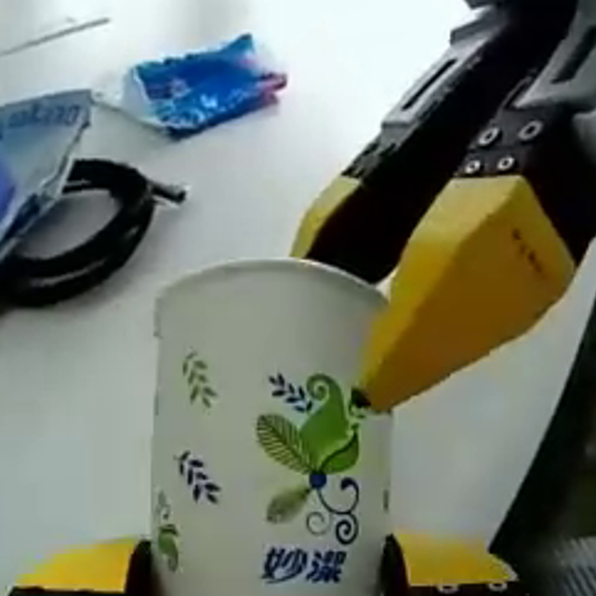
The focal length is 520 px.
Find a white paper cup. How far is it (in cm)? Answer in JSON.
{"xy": [268, 466], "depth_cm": 9.3}
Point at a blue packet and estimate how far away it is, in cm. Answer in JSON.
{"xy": [201, 92], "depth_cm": 36.8}
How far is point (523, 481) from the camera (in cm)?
19.1
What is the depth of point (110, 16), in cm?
52.6
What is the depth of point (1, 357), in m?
0.204
